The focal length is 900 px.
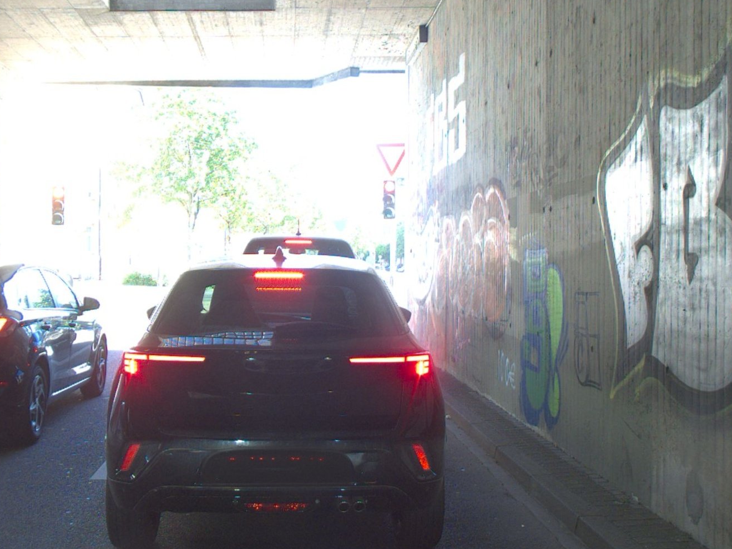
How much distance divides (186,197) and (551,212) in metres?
53.5

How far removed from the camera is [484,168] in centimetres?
1000

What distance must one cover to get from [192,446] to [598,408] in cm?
329

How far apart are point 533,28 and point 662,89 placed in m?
2.93

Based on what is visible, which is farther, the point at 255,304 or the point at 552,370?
the point at 552,370

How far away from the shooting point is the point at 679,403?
17.0ft

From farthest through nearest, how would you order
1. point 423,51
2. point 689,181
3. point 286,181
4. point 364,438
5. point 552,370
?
point 286,181 > point 423,51 > point 552,370 > point 689,181 > point 364,438

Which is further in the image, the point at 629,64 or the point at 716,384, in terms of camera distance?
the point at 629,64

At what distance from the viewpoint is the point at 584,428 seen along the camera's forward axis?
6.74m

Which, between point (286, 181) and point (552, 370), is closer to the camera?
point (552, 370)

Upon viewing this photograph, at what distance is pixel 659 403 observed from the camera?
5.41 meters

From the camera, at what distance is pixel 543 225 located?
304 inches

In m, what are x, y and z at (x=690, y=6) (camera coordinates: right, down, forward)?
(1.79, -1.41, 5.03)

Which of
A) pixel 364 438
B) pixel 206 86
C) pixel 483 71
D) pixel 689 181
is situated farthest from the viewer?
pixel 206 86

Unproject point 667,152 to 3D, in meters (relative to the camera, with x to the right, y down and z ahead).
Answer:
(1.75, -0.68, 5.30)

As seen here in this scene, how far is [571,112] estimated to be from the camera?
23.1 feet

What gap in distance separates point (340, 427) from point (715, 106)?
2504 millimetres

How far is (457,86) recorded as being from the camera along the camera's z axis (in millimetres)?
11423

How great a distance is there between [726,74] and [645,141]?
1008mm

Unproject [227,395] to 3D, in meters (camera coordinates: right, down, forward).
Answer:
(-0.66, 0.55, 4.27)

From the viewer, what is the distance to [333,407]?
427 cm

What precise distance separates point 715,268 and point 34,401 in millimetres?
5279

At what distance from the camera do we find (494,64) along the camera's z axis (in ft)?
31.2
